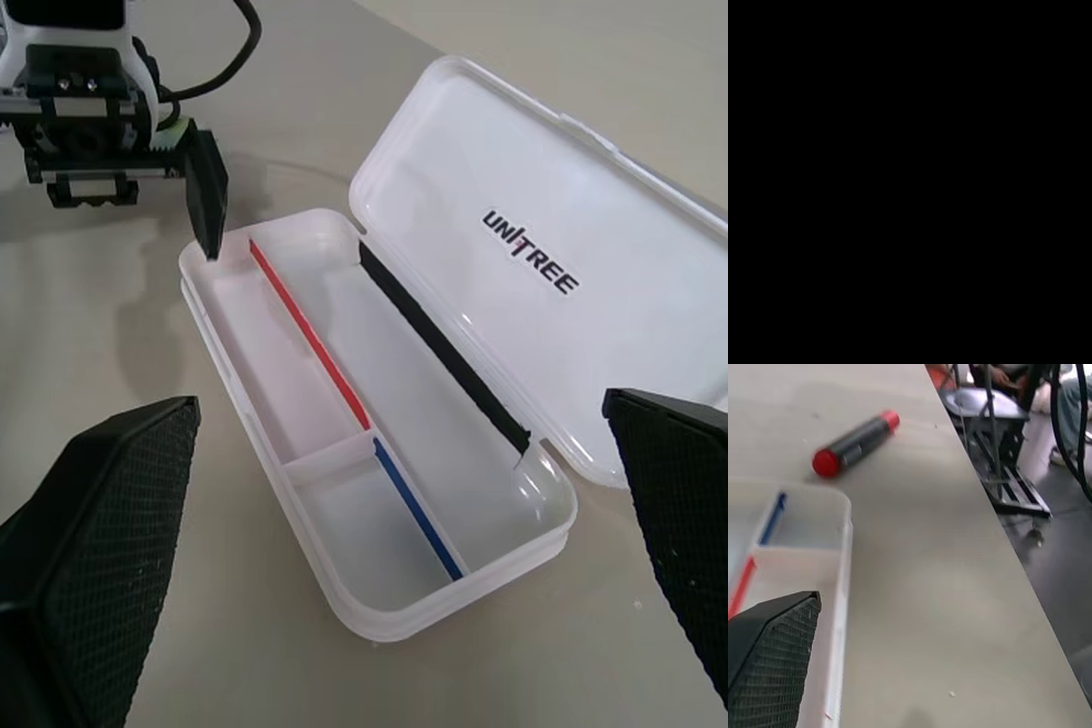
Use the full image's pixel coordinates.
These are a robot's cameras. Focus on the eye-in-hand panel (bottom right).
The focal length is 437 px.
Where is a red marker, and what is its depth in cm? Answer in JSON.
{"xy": [856, 444], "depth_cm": 30.6}
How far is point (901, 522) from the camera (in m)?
0.268
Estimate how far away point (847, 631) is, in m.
0.180
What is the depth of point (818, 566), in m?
0.197
